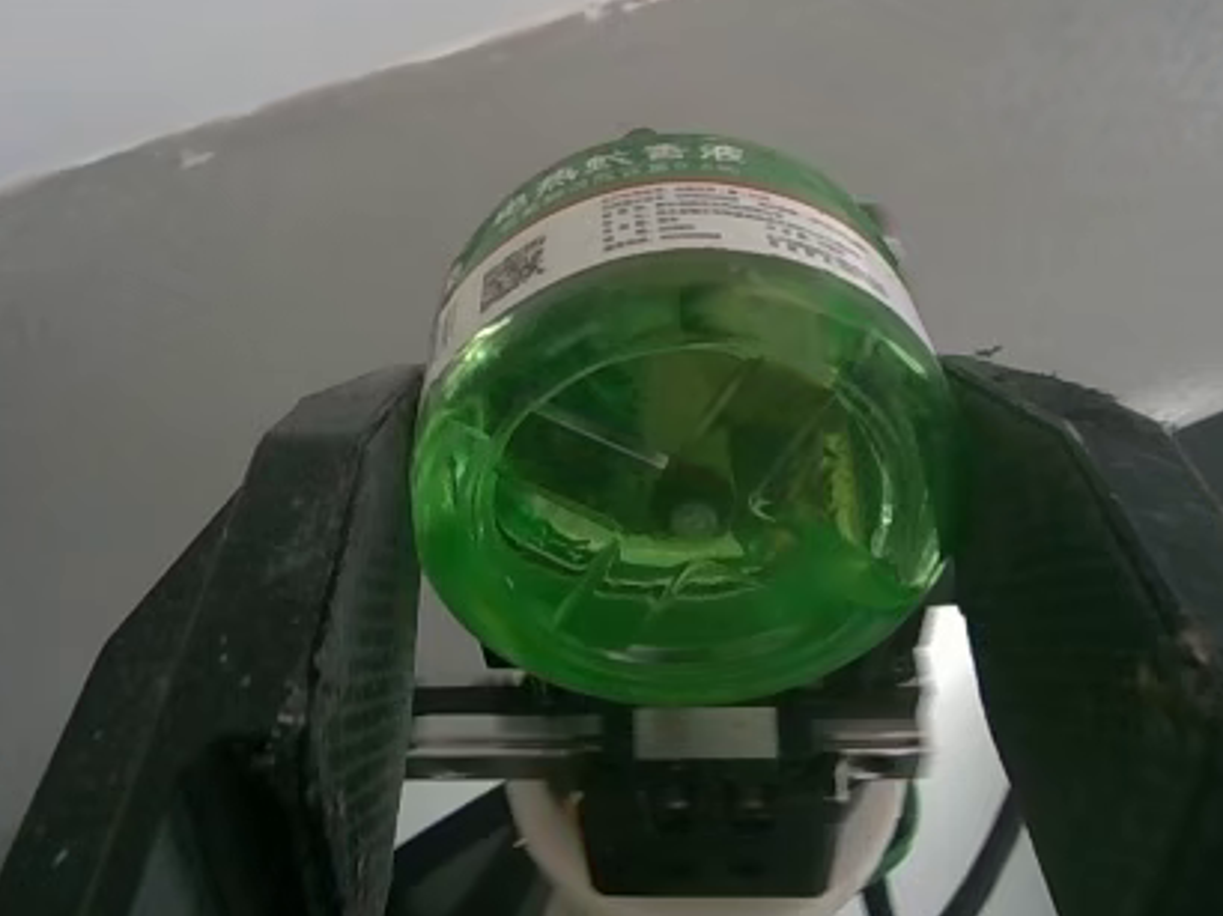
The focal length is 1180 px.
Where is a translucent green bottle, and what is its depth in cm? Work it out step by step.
Pixel: (687, 449)
Endpoints: (645, 704), (738, 141)
Span in pixels = √((738 - 645)² + (704 - 141)²) = 571 px
Actual span ≈ 4.9 cm
Distance = focal length · actual span / span in pixels = 1180 · 4.9 / 571 = 10.1 cm
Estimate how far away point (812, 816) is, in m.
0.151
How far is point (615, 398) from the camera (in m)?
0.092
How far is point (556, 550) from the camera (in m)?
0.096
